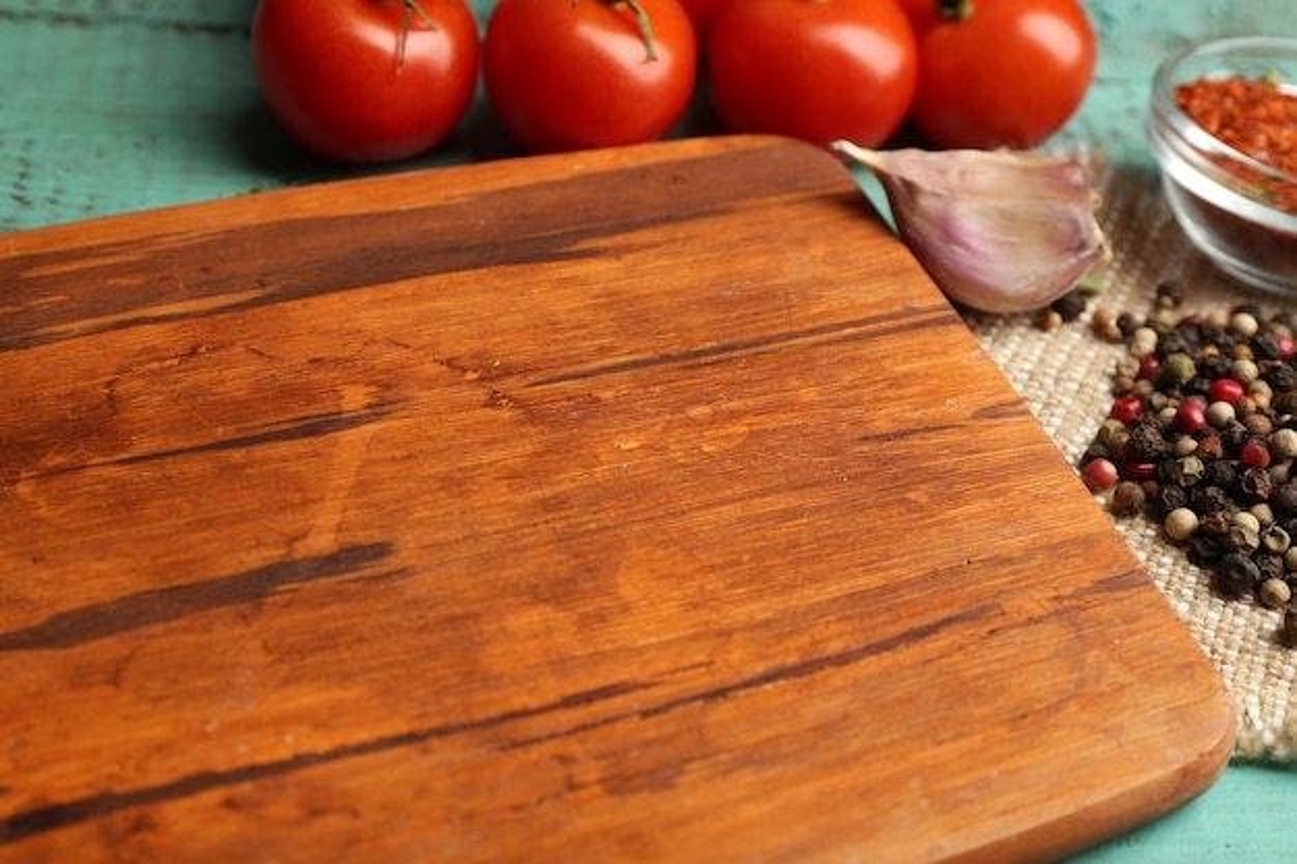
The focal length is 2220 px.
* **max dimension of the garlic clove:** 3.6 centimeters
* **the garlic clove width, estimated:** 2.0 centimeters
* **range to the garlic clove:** 27.0 centimeters
